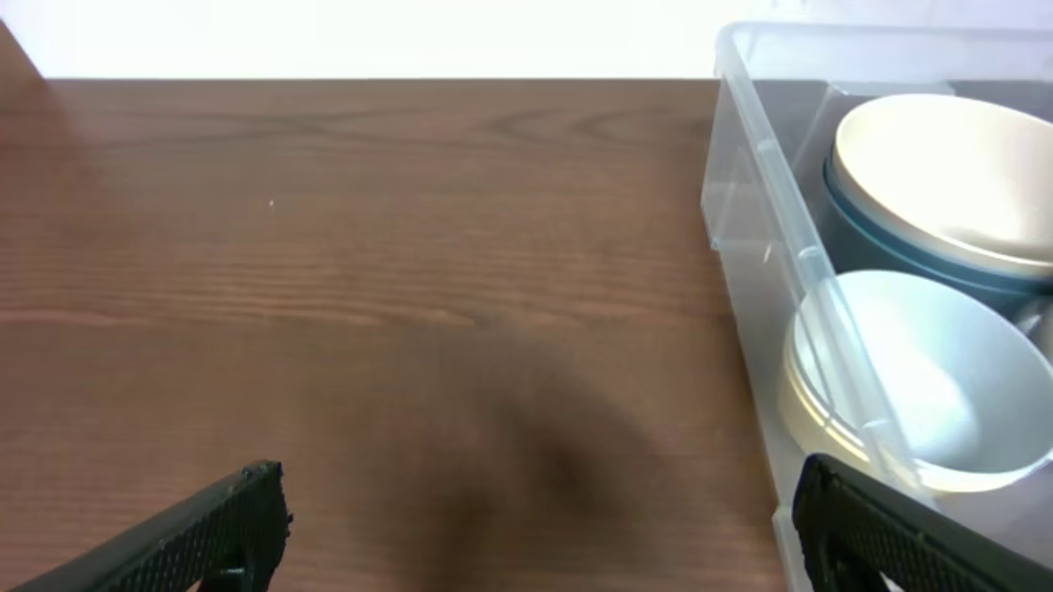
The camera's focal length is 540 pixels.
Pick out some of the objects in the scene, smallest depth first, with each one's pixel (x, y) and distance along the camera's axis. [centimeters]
- white bowl: [971, 398], 29.2 cm
- blue bowl: [853, 240], 33.5 cm
- white bowl: [963, 180], 37.2 cm
- clear plastic bin: [785, 91], 40.4 cm

